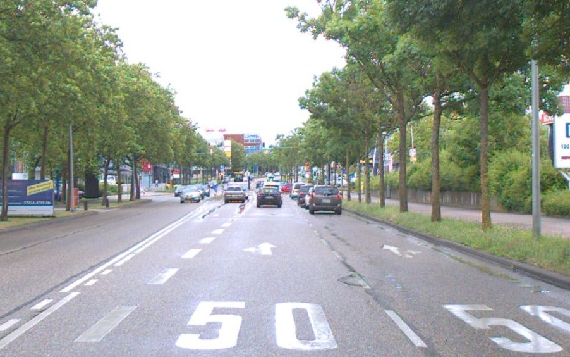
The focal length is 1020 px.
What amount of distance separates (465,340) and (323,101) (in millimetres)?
53401

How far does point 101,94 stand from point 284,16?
1240 cm

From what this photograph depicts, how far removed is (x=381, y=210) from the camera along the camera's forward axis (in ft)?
162

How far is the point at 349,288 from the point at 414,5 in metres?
4.62

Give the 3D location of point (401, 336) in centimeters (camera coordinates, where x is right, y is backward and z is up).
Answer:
(120, -1049, -155)

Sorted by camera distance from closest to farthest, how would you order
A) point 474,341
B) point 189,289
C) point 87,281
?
point 474,341 < point 189,289 < point 87,281

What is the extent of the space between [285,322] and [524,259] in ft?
31.8

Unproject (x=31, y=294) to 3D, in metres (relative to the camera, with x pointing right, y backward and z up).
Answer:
(-3.59, -14.51, -1.57)

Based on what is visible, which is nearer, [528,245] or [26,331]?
[26,331]

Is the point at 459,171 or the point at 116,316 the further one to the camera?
the point at 459,171

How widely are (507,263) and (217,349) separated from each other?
499 inches

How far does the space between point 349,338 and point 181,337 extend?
5.60 ft

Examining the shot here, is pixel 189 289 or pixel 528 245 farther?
pixel 528 245

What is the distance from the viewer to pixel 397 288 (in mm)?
15504

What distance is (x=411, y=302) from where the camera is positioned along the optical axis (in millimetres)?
13605

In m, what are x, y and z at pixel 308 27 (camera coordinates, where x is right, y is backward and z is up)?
(0.99, -44.16, 6.22)

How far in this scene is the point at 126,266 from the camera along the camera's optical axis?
19759 millimetres

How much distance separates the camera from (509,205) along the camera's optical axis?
49.3 m

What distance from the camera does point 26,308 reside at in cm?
1276

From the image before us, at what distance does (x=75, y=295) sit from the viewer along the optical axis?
14107 millimetres

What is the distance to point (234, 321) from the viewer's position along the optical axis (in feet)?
37.9

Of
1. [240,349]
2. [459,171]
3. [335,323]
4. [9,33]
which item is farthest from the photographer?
[459,171]

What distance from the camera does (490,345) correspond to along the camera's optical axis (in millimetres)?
9970
